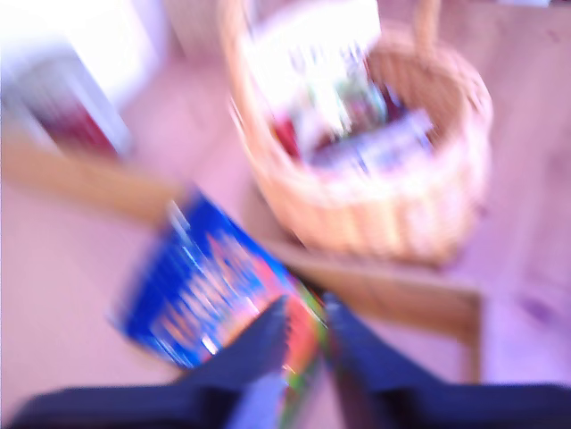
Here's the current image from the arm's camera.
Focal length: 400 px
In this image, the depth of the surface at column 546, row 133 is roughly 40.9 centimetres.
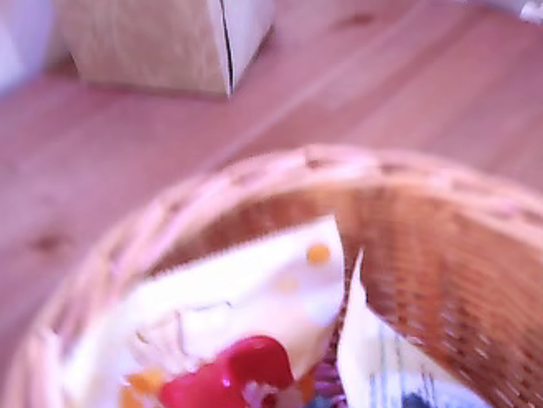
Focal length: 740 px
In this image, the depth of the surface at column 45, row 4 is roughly 54.3 centimetres.
